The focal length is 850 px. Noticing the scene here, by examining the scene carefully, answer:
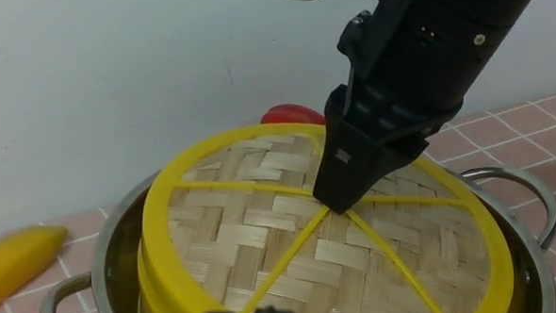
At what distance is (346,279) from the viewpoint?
1.523ft

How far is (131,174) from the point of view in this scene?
2.188 ft

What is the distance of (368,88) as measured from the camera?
16.62 inches

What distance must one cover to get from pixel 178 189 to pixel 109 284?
2.85 inches

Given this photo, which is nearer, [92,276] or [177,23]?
[92,276]

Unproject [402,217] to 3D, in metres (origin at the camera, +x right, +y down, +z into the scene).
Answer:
(0.074, 0.036, 0.508)

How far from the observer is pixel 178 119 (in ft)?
2.164

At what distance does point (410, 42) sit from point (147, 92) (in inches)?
11.06

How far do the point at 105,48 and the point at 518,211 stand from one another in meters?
0.348

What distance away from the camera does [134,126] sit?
2.113ft

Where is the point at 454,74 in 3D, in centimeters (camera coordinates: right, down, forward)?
(8.3, -3.9, 40.7)

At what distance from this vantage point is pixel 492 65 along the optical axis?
79.3cm

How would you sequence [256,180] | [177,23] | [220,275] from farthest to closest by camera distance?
[177,23] → [256,180] → [220,275]

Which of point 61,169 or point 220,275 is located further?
point 61,169

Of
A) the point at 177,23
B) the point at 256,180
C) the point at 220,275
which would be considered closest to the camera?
the point at 220,275

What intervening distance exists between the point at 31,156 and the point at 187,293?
0.229m

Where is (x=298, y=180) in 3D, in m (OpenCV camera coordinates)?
(0.012, 0.015, 0.523)

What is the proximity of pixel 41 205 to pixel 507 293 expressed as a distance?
0.351 metres

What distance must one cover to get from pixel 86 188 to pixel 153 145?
0.061 m

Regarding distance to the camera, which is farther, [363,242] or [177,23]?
[177,23]

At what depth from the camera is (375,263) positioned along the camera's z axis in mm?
475

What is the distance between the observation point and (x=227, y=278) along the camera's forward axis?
46.1cm

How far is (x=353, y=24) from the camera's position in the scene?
17.01 inches
